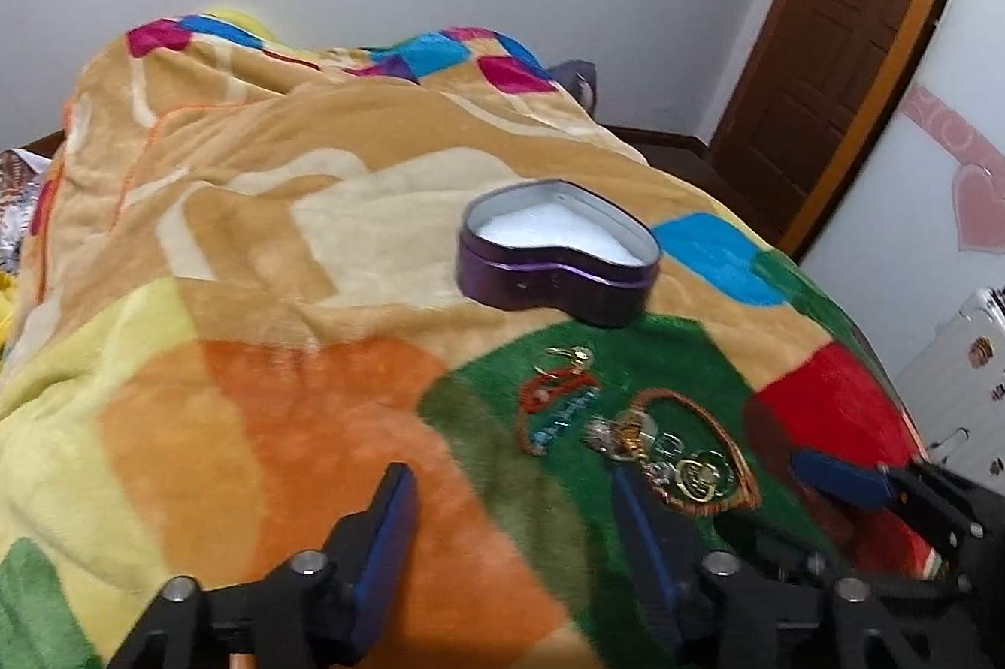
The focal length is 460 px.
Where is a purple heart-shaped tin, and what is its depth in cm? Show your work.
Pixel: (558, 254)
Endpoints: (459, 232), (658, 268)
Span in pixels = sqrt((658 - 459)^2 + (268 - 232)^2) = 202 px
True span ≈ 9.5 cm
Distance from the camera = focal length * true span / span in pixels = 460 * 9.5 / 202 = 21.6 cm
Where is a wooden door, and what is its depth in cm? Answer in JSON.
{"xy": [837, 47], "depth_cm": 117.1}
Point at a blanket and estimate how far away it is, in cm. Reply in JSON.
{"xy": [251, 340], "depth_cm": 15.8}
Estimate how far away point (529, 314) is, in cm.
22.3
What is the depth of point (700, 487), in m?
0.168
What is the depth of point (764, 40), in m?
1.468
